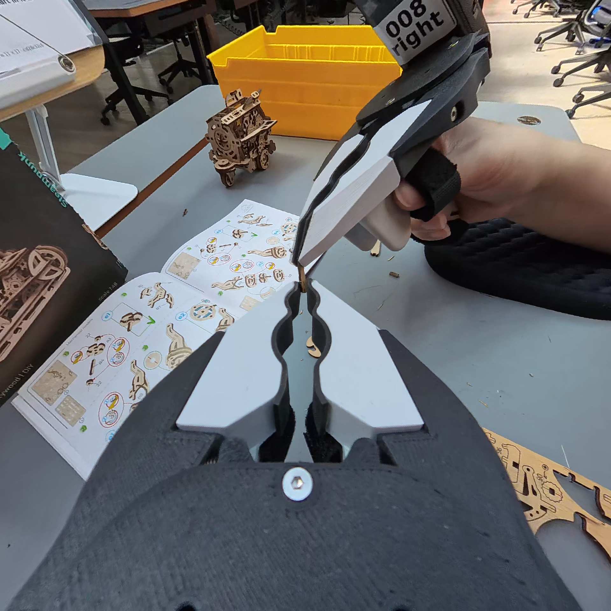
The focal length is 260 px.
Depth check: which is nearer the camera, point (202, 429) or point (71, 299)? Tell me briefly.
Comparing point (202, 429) and point (71, 299), the smaller distance from the camera belongs to point (202, 429).

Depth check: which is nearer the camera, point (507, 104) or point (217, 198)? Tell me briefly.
Comparing point (507, 104) and point (217, 198), the smaller distance from the camera belongs to point (217, 198).

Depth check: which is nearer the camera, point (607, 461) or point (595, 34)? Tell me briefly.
Comparing point (607, 461) and point (595, 34), the smaller distance from the camera belongs to point (607, 461).

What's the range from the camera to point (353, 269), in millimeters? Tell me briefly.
Point (353, 269) sits 268 millimeters from the camera.

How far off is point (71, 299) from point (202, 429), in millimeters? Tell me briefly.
Straight-line distance, point (202, 429) to point (71, 299): 244 millimeters.

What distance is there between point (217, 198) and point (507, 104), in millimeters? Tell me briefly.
The estimated distance from point (507, 104) to point (217, 198) is 561 millimeters.

